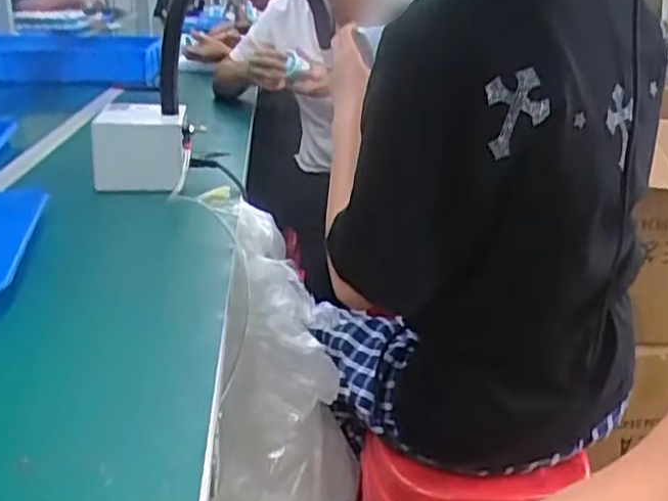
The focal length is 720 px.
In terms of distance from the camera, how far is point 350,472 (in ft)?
3.878

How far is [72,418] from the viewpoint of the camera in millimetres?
840

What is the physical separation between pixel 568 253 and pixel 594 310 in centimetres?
8.9

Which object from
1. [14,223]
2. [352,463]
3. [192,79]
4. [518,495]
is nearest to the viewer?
[518,495]

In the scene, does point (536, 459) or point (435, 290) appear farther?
point (435, 290)

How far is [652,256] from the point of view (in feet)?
4.027

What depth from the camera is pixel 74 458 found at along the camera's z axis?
2.780 feet

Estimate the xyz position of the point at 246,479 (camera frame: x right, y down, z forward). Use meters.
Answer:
(-0.105, 0.272, 0.859)

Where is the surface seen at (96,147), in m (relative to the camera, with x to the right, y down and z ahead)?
(-0.340, -0.147, 1.033)

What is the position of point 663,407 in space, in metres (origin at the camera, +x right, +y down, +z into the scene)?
(0.621, 0.296, 1.360)

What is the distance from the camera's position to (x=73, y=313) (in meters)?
0.858

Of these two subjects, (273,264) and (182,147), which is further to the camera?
(182,147)

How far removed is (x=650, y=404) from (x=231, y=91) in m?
1.256

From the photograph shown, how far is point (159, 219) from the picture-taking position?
0.909 meters

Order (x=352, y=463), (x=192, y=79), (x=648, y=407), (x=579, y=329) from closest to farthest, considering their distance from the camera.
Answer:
(x=579, y=329) → (x=352, y=463) → (x=648, y=407) → (x=192, y=79)

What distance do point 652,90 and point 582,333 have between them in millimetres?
259

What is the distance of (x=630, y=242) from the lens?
2.471 ft

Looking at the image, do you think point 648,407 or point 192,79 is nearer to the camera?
point 648,407

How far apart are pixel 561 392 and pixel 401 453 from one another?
0.222 metres

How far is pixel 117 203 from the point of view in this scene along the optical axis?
0.973m

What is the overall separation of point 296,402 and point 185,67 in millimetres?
1377

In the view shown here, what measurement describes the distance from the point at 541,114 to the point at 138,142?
2.010 feet

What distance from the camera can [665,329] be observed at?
1.295 metres
